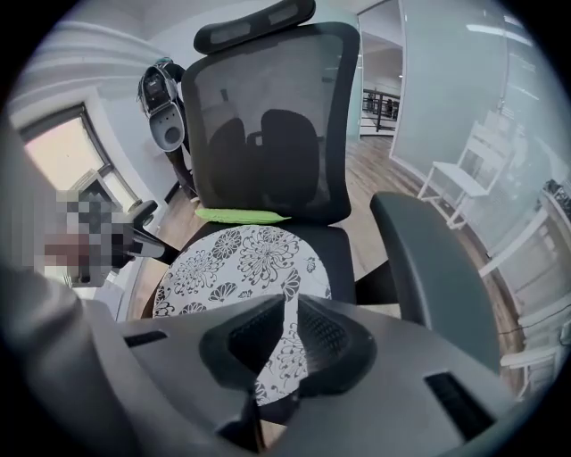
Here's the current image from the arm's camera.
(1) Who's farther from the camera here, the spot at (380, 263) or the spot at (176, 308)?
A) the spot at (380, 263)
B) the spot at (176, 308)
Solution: A
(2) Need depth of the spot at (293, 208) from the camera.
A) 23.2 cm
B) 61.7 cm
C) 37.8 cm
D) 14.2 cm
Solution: C
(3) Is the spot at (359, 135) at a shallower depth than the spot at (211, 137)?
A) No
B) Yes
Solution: A
